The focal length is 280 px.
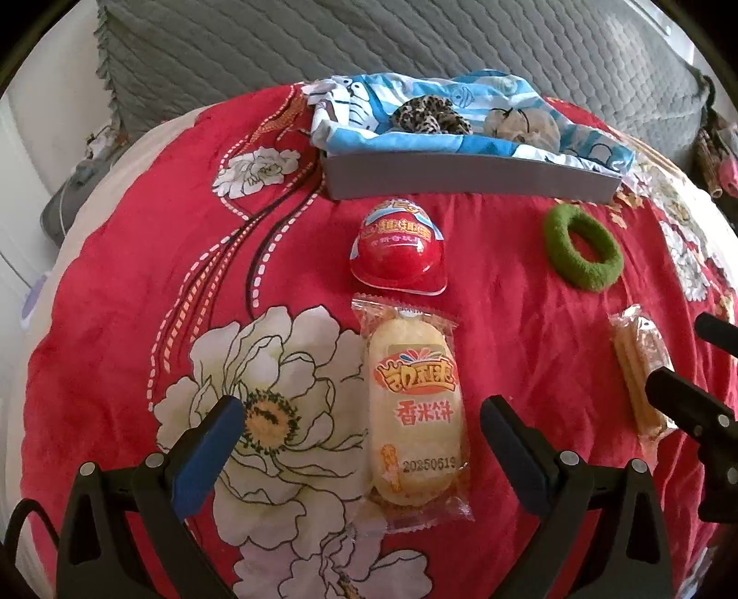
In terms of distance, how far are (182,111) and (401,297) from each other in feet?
2.174

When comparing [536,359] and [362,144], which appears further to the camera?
[362,144]

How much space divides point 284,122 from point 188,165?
13.0 centimetres

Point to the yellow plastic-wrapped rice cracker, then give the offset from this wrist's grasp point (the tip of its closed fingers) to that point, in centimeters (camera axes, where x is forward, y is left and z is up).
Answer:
[414, 410], offset (-2.7, -1.9, -0.1)

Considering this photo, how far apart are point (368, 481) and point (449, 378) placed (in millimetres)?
56

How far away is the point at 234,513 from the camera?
100 mm

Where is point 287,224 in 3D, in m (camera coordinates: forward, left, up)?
(0.188, 0.055, 0.064)

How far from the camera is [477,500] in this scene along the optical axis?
100 millimetres

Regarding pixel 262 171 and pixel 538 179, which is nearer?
pixel 538 179

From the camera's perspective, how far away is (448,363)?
0.118m

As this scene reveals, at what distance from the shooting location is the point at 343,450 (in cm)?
12.2

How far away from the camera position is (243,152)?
0.244 metres

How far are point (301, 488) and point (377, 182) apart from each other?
201 millimetres

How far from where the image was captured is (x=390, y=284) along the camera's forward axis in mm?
145

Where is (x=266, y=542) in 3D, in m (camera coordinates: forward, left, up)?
(0.094, 0.045, -0.103)

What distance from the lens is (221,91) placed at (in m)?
0.402

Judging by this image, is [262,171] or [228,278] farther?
[262,171]

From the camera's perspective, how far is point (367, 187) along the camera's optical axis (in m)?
0.201
